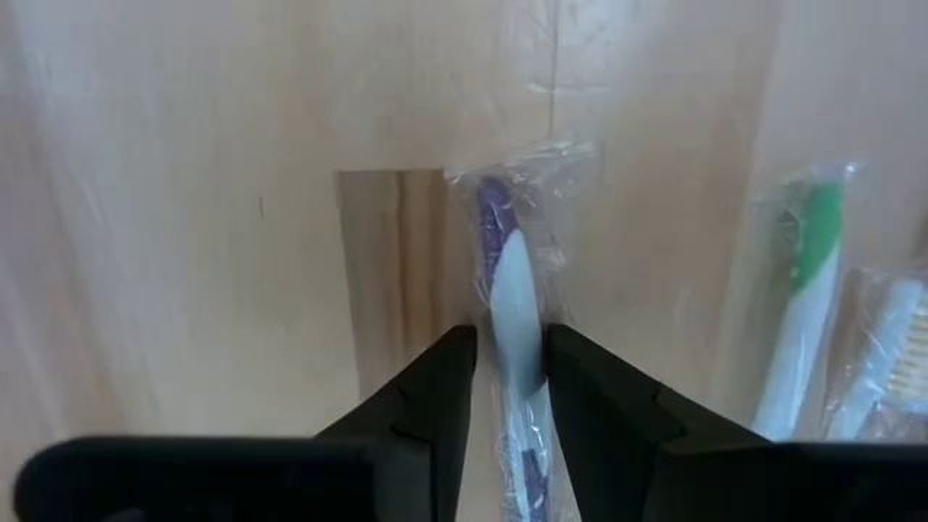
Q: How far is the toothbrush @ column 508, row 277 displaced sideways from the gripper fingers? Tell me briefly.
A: Maybe 0.1 inches to the left.
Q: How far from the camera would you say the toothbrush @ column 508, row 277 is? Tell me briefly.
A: I'd estimate 3.5 inches.
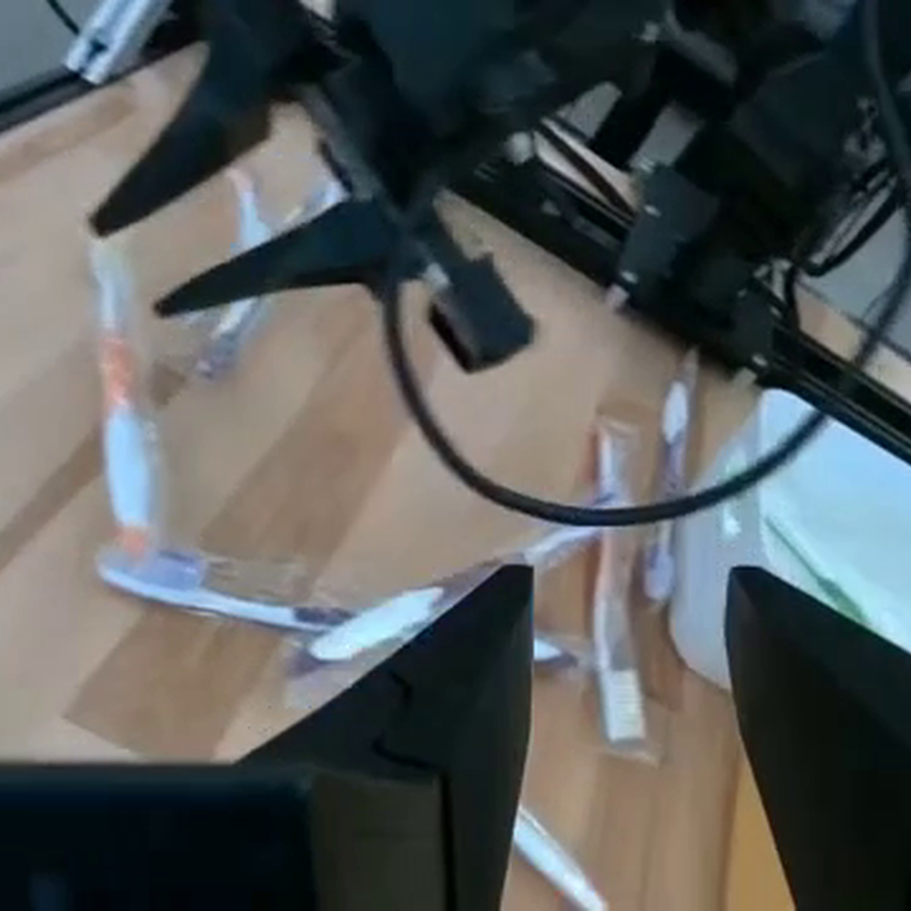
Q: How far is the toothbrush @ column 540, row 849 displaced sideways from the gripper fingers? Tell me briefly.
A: Maybe 0.6 inches to the left.
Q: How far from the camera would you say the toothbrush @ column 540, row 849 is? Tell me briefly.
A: I'd estimate 11.3 inches.
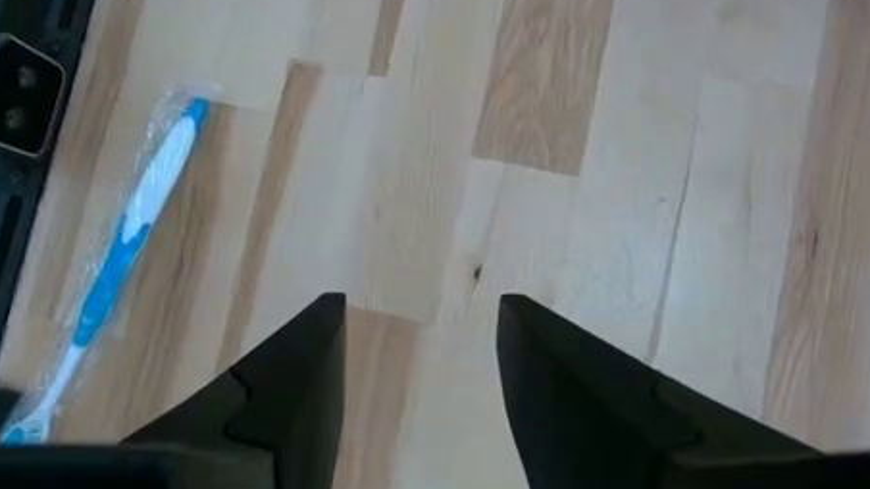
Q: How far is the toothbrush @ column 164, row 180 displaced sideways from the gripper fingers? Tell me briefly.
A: Maybe 3.9 inches to the left.
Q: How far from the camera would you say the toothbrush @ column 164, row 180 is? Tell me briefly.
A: I'd estimate 10.7 inches.
